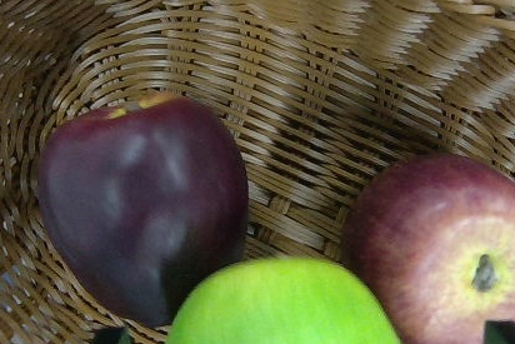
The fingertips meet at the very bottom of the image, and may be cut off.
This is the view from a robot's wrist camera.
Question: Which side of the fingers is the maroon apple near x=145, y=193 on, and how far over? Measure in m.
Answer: Left: 0.050 metres

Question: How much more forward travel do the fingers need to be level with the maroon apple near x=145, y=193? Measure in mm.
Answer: 32 millimetres

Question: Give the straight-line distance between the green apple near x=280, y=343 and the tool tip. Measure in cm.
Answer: 1.1 centimetres

